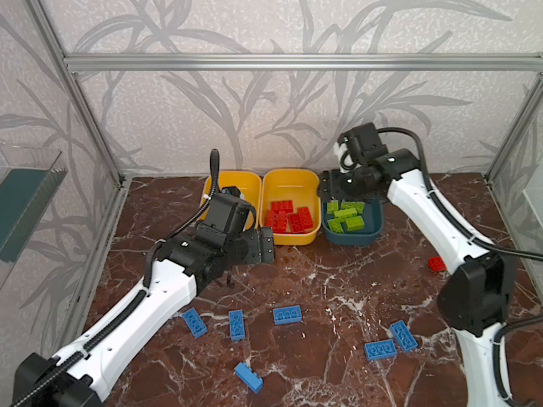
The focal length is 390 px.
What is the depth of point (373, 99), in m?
1.076
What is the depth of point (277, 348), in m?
0.891
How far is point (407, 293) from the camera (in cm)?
98.1
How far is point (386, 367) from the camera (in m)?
0.864
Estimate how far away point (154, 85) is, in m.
1.032
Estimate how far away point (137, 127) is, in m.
1.128
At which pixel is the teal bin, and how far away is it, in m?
(364, 237), 1.080 m
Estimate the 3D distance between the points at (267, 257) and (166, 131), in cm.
60.3
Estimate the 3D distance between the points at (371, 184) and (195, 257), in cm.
32.8
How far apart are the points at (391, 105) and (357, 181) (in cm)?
41.3
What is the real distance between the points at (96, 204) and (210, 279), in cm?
75.9
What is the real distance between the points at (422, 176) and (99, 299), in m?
0.804
